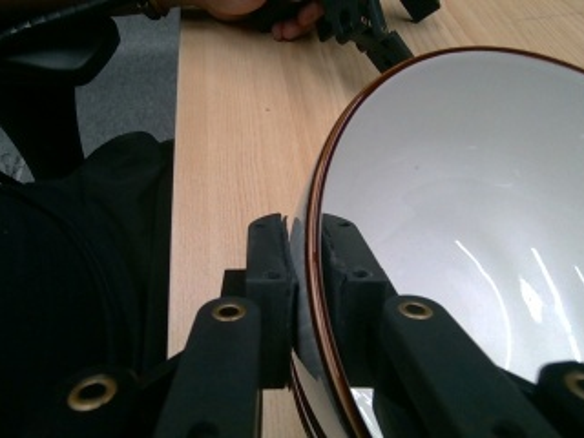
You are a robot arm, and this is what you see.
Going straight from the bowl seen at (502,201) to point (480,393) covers 14.2cm.
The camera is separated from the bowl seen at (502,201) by 17.5cm.
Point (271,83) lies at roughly 30.2cm from the camera.
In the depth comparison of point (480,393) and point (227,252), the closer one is point (480,393).
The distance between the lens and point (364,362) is 8.0cm.
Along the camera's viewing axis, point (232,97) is 29.3cm out.
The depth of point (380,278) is 7.6cm.
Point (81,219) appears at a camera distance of 27.3cm.
